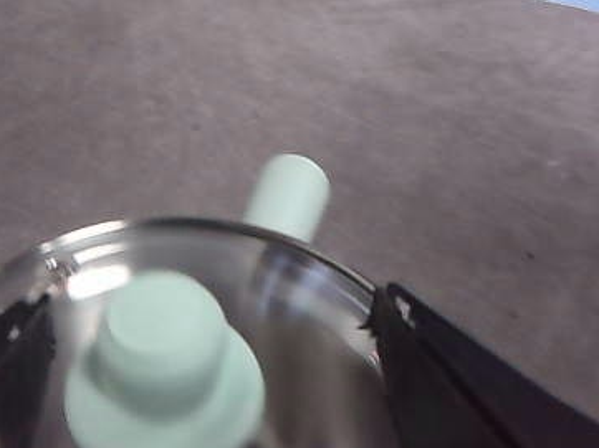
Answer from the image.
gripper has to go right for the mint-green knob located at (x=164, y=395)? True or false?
false
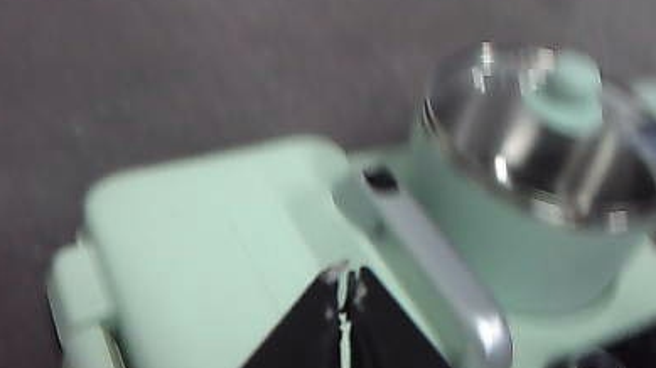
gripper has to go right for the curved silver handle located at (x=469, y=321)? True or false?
true
